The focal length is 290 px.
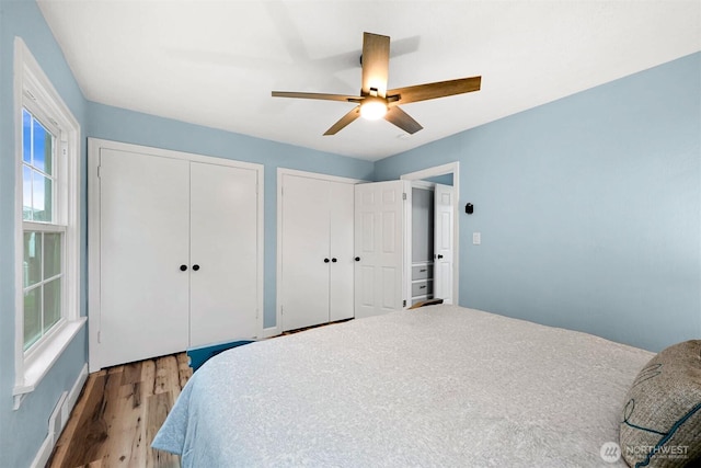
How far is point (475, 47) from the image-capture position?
67.5 inches

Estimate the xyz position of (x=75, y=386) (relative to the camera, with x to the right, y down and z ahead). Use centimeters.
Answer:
(-194, 107, 204)

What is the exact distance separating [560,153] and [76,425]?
154 inches

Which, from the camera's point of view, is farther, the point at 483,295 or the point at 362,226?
the point at 362,226

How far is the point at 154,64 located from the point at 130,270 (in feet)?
5.75

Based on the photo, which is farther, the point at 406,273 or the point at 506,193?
the point at 406,273

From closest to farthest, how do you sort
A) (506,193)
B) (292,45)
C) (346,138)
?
(292,45) < (506,193) < (346,138)

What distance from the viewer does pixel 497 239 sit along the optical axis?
279 centimetres

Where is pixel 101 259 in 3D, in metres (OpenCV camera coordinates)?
(-2.14, 0.22, 2.48)

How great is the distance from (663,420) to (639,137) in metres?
2.10

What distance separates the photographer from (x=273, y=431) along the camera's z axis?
78cm

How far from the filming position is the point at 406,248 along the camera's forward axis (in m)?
3.58

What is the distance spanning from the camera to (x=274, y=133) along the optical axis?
3.14 meters

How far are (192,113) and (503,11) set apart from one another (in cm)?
252

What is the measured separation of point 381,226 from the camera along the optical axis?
12.4 ft

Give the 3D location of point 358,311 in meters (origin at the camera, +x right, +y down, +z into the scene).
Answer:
(0.11, 1.08, 4.02)

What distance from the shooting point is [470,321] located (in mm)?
1787

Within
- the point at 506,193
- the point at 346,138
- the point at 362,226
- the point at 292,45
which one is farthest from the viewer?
the point at 362,226

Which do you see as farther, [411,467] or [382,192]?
[382,192]

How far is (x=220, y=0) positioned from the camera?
138 centimetres

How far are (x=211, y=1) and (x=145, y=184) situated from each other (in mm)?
1897

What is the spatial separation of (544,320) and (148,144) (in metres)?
3.86

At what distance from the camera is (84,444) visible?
1616 mm
